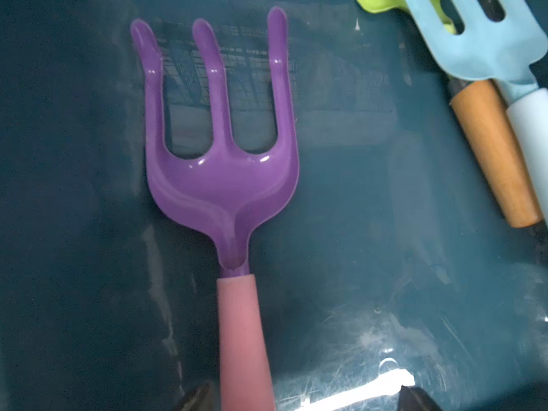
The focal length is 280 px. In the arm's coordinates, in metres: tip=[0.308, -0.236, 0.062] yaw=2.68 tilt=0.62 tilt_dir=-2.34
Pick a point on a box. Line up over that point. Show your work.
Box: at (353, 225)
Spot straight below the gripper: (284, 358)
Gap right in the image ≈ 0.037 m
Gap up in the image ≈ 0.063 m
Image right, in the arm's axes = (cos(yaw), sin(yaw)) = (cos(2.68), sin(2.68)) = (-0.895, 0.445)
Image up, in the arm's axes = (-sin(yaw), cos(yaw)) = (-0.445, -0.895)
Move = gap right · image right + gap up · image up = 0.037 · (-0.895, 0.445) + 0.063 · (-0.445, -0.895) = (-0.061, -0.040) m
New position = tip + move = (0.308, -0.236) + (-0.061, -0.040) = (0.247, -0.276) m
Distance to move = √((-0.061)² + (-0.040)²) = 0.073 m
Lined up already (within 0.02 m)? 0.073 ≥ 0.02, so no
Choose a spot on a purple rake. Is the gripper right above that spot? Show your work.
Purple rake: at (221, 172)
Spot straight below the gripper: (284, 358)
Gap right in the image ≈ -0.032 m
Gap up in the image ≈ 0.084 m
Image right, in the arm's axes = (cos(yaw), sin(yaw)) = (cos(2.68), sin(2.68)) = (-0.895, 0.445)
Image up, in the arm's axes = (-sin(yaw), cos(yaw)) = (-0.445, -0.895)
Move = gap right · image right + gap up · image up = -0.032 · (-0.895, 0.445) + 0.084 · (-0.445, -0.895) = (-0.009, -0.089) m
New position = tip + move = (0.308, -0.236) + (-0.009, -0.089) = (0.299, -0.325) m
Distance to move = √((-0.009)² + (-0.089)²) = 0.089 m
Lined up (within 0.02 m)? 0.089 ≥ 0.02, so no
